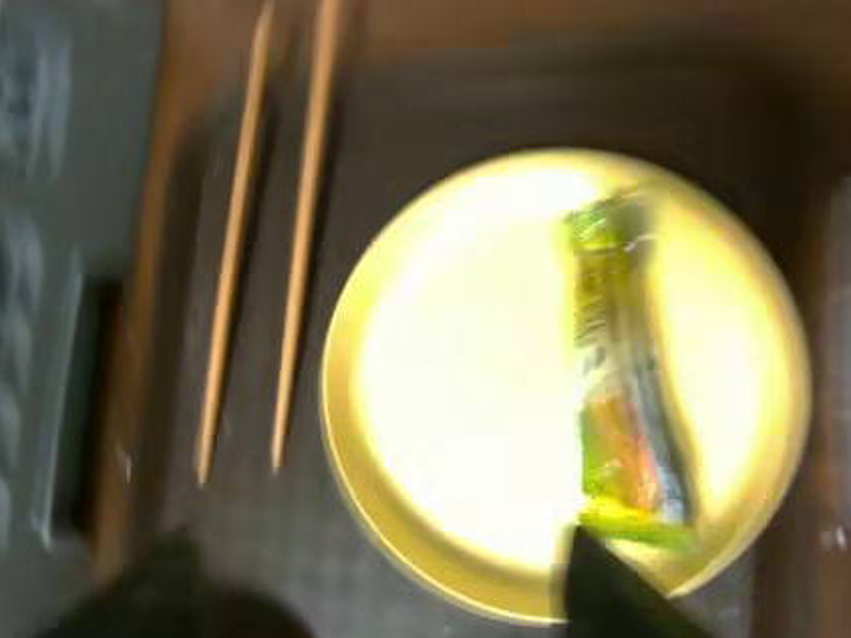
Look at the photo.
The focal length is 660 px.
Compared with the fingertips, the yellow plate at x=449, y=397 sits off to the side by 3.2 centimeters to the right.
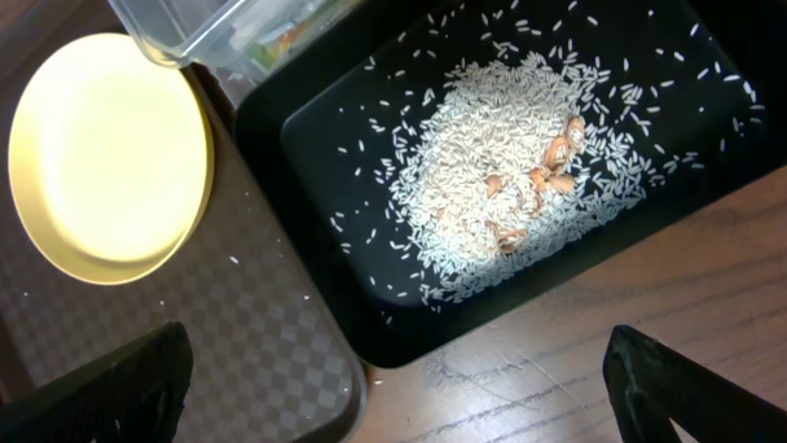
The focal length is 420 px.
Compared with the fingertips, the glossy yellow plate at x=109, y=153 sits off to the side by 22.4 centimeters to the left.
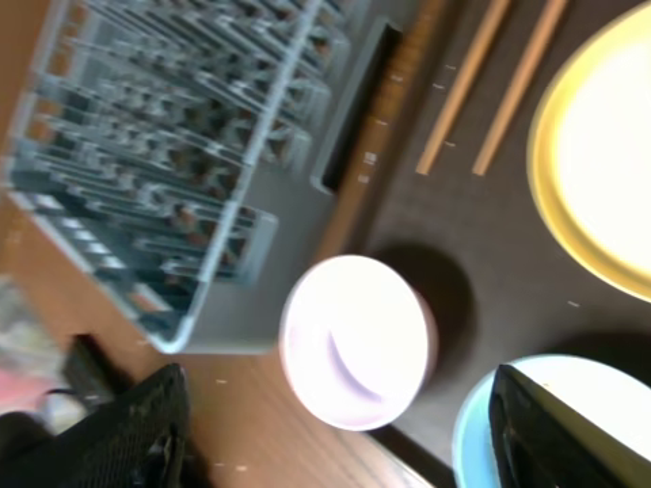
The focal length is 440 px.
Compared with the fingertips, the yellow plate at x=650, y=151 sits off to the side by 18.7 centimeters to the right.
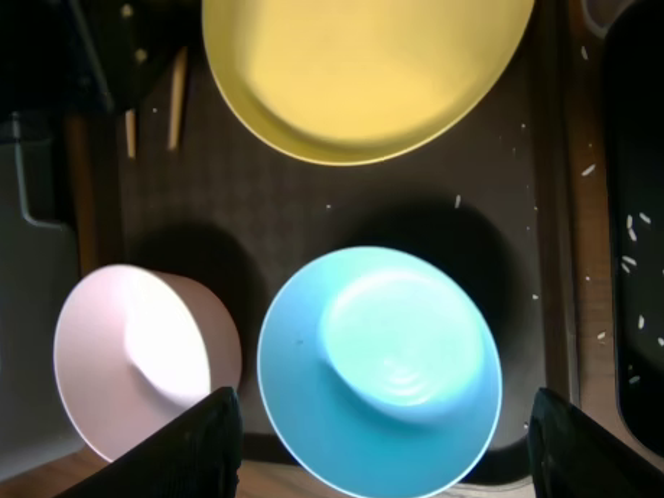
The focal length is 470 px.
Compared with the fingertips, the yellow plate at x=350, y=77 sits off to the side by 1.8 centimeters to the left.
